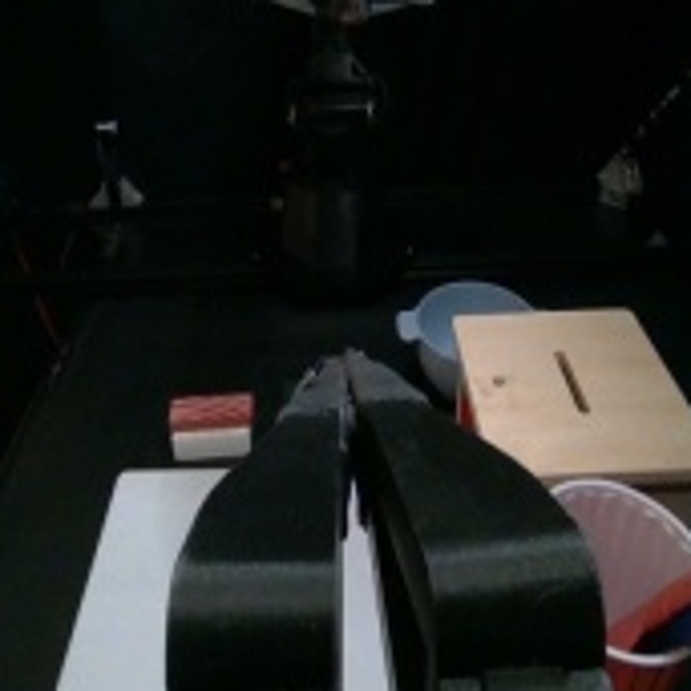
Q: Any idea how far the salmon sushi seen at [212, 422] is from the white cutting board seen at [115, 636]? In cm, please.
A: 16.9
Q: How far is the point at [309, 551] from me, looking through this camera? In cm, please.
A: 7.8
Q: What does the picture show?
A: A black gripper reaches over a dark table holding a white board, a red-and-white block-like item, a wooden box with a slot in its top, a bluish bowl and a pale basket.
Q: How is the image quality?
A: The image is dim and somewhat blurry, with a very dark background.
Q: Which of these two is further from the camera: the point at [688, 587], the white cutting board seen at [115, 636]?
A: white cutting board seen at [115, 636]
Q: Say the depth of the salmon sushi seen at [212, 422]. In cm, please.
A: 58.9
